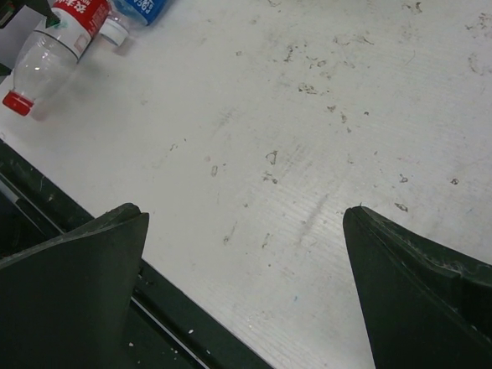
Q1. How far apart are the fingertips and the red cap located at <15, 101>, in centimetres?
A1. I'd put it at 44.2 cm.

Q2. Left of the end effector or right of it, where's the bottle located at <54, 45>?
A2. It's left for the bottle located at <54, 45>.

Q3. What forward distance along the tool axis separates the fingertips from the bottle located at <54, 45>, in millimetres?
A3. Approx. 341 mm.

